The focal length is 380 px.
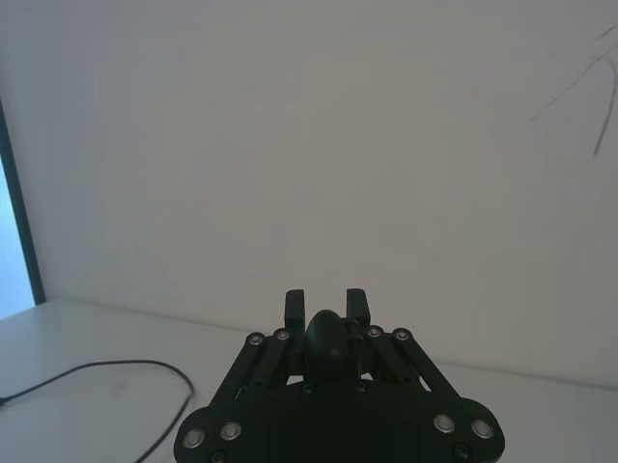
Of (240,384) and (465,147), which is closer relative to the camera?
(240,384)

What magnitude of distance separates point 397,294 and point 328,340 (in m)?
0.470

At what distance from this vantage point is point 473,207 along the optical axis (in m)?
0.508

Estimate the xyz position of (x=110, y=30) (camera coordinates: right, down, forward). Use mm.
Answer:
(-327, -329, 613)

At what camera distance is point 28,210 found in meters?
0.812

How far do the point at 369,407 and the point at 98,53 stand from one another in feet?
2.410

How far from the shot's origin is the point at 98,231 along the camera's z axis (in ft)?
2.486

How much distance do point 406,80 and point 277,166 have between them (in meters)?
0.220

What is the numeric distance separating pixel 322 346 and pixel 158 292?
0.698 meters

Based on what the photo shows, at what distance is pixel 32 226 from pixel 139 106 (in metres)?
0.422

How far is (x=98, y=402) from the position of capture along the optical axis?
0.510 metres

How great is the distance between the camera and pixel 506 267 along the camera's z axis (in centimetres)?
52.0

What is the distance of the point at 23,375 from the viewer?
56.6 cm

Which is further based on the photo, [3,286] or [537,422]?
[3,286]

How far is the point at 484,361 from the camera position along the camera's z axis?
57.2 cm

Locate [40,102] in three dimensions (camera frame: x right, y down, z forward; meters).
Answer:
(-0.510, -0.243, 0.708)

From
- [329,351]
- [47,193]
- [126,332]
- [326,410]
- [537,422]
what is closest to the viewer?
[326,410]

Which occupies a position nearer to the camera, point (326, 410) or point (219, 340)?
point (326, 410)

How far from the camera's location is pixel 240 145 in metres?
0.594

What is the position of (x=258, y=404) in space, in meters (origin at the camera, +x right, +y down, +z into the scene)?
(-0.015, 0.049, 0.108)

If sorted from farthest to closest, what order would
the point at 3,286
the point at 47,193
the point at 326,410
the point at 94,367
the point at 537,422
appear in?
the point at 3,286, the point at 47,193, the point at 94,367, the point at 537,422, the point at 326,410

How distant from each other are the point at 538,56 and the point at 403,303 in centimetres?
37.0

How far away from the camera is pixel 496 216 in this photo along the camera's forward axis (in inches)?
19.79
